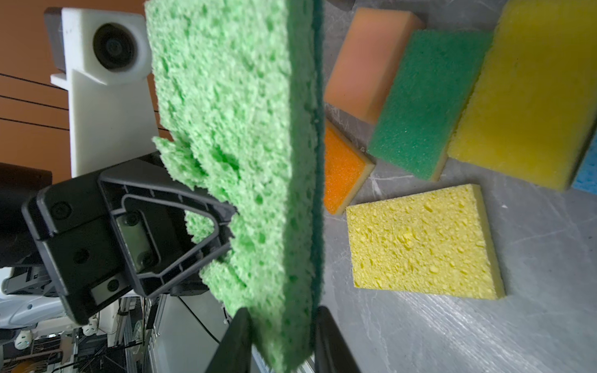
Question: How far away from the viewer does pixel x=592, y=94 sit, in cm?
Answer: 16.9 centimeters.

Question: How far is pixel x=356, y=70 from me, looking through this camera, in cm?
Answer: 28.7 centimeters.

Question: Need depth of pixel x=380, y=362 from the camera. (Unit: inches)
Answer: 11.1 inches.

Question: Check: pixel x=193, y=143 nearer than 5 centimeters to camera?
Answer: No.

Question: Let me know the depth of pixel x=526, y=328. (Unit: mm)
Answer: 203 millimeters.

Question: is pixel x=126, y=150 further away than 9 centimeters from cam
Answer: Yes.

